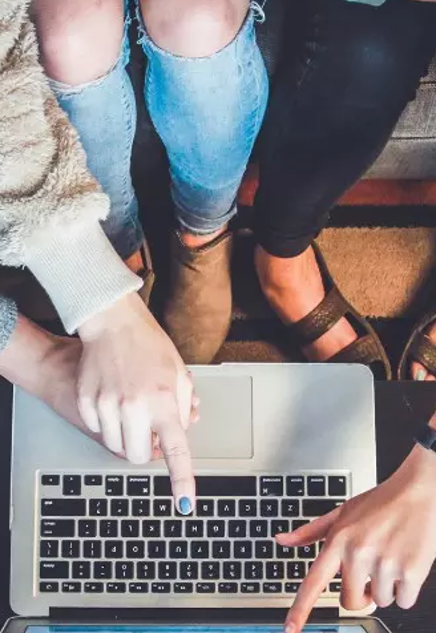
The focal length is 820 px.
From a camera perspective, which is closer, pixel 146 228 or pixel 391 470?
pixel 391 470

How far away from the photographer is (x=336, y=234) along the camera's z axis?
4.39 ft

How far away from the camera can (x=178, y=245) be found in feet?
3.80

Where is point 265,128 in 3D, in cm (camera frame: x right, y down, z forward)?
(6, -24, 105)

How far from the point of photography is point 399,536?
0.71 meters

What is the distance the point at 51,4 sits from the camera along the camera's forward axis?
0.82 metres

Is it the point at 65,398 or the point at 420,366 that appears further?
the point at 420,366

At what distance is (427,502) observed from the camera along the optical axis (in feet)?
2.36

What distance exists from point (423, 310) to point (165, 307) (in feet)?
1.35

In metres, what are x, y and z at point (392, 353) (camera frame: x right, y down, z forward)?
(0.27, 0.06, 1.28)

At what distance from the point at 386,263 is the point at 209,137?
1.67ft

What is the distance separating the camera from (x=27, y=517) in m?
0.78

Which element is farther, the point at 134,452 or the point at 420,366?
the point at 420,366

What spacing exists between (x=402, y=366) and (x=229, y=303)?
276mm

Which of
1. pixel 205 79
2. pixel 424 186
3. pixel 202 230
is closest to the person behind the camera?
pixel 205 79

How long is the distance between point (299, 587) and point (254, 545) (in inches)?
3.1

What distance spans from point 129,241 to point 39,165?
39cm

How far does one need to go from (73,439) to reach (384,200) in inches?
30.1

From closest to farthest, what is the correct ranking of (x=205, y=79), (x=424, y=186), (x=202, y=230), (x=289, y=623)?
(x=289, y=623), (x=205, y=79), (x=202, y=230), (x=424, y=186)

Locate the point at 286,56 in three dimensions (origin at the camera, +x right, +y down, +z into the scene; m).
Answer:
(0.08, -0.32, 1.03)

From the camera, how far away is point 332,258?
133 cm

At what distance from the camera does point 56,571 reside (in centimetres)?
78

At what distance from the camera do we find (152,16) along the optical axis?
0.84 m
